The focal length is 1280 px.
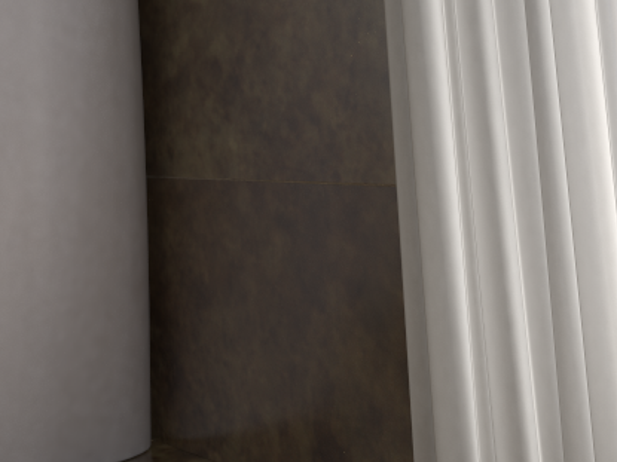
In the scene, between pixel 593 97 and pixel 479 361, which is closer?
pixel 593 97

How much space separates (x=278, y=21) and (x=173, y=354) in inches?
20.1

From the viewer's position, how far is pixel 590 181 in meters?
1.15

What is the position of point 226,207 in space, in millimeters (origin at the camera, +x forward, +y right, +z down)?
(1648, -102, -30)

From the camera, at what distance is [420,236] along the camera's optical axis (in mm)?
1298

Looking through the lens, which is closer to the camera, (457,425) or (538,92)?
(538,92)

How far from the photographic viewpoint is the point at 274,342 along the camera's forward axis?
1607 mm

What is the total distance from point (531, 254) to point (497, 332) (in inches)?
3.2

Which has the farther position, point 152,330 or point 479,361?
point 152,330

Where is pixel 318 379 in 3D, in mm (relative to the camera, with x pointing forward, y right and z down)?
(1550, 9, 163)

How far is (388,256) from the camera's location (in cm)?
143

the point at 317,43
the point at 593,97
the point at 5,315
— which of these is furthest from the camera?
the point at 5,315

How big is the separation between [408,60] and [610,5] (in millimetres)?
225

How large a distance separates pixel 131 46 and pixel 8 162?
237mm

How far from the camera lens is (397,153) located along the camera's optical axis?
131cm

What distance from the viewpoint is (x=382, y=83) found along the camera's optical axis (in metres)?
1.40

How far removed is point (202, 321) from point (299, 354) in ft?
0.64

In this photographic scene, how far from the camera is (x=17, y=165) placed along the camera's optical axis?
1.52 meters

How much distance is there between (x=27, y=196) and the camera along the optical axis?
1.54 metres

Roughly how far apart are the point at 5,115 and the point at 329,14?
1.32ft

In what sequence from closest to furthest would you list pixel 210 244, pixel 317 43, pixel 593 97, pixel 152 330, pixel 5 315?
pixel 593 97 < pixel 317 43 < pixel 5 315 < pixel 210 244 < pixel 152 330

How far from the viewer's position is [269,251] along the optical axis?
1591mm

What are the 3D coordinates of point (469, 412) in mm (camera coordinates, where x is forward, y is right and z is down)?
(1302, 146, 162)
